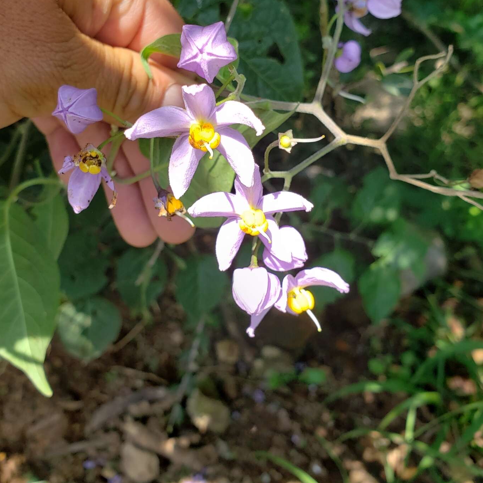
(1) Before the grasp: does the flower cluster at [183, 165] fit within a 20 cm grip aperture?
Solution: Yes
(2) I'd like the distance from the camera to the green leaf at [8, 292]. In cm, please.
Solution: 33.5 cm
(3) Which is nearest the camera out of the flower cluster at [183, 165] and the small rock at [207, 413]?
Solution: The flower cluster
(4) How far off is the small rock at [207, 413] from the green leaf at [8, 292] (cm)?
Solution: 27.4 cm
